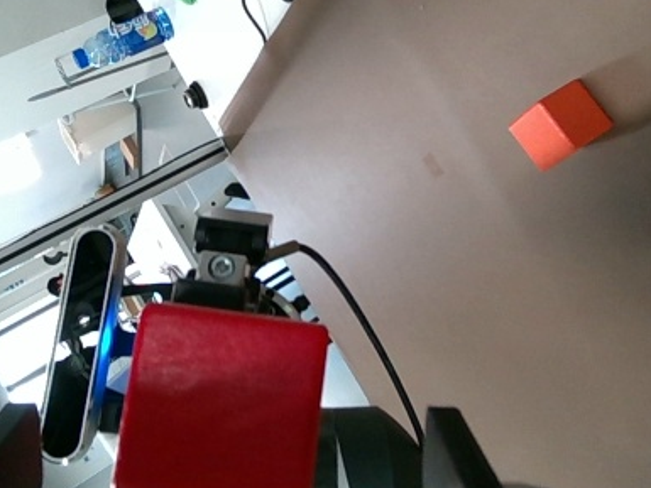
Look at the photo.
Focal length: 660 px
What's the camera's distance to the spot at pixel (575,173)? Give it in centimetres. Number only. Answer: 60.2
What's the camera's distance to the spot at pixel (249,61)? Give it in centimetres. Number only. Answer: 107.1
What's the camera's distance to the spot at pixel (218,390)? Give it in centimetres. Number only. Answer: 17.9
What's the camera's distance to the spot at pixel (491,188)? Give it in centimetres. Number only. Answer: 71.6
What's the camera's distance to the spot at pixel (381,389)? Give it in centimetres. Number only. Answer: 132.4
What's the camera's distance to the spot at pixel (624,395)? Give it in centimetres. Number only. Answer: 71.0
